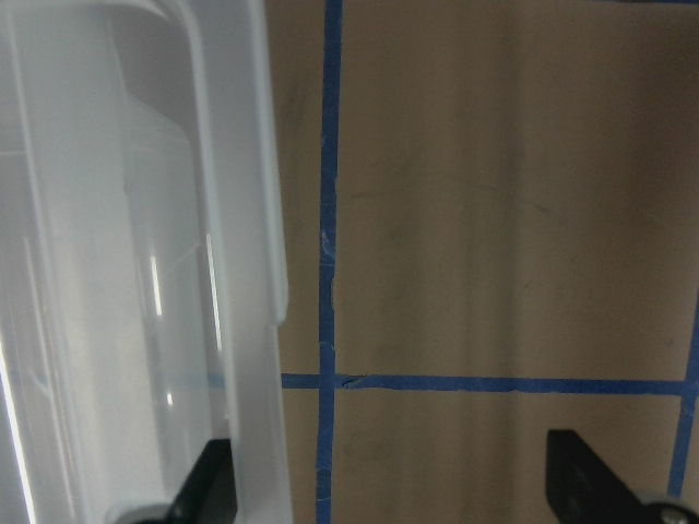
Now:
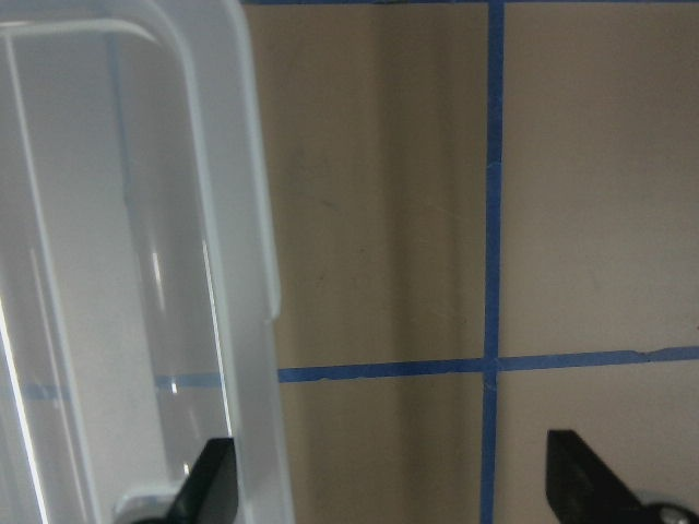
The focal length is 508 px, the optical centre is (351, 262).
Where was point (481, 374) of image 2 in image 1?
[679, 398]
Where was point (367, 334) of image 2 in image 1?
[566, 348]
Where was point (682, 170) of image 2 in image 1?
out of view
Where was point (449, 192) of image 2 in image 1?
[671, 205]
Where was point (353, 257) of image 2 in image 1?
[562, 266]
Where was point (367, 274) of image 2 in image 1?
[574, 285]
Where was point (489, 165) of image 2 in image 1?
out of view
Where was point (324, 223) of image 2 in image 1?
[537, 229]
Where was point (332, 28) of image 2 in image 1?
[571, 27]
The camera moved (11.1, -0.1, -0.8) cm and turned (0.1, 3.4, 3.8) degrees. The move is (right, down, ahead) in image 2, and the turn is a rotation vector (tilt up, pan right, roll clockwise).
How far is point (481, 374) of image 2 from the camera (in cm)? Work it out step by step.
Same point in image 1: (679, 398)
Lens distortion: small
With the camera's turn undone = (679, 398) rotated by (-0.1, -3.4, -3.8) degrees = (646, 374)
Parallax in x = 646 − 481 = 165 px
Pixels from centre = 646 − 351 = 295 px
Depth = (focal length × move right − pixels from centre × move ahead) ÷ parallax = (508 × 11.1 − 295 × (-0.8)) ÷ 165 = (5638.8 − (-236)) ÷ 165 = 5874.8 ÷ 165 = 35.6 cm
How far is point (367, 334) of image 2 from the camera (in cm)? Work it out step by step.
Same point in image 1: (566, 348)
Lens distortion: small
With the camera's turn undone = (566, 348) rotated by (-0.1, -3.4, -3.8) degrees = (536, 334)
Parallax in x = 536 − 367 = 169 px
Pixels from centre = 536 − 351 = 185 px
Depth = (focal length × move right − pixels from centre × move ahead) ÷ parallax = (508 × 11.1 − 185 × (-0.8)) ÷ 169 = (5638.8 − (-148)) ÷ 169 = 5786.8 ÷ 169 = 34.2 cm
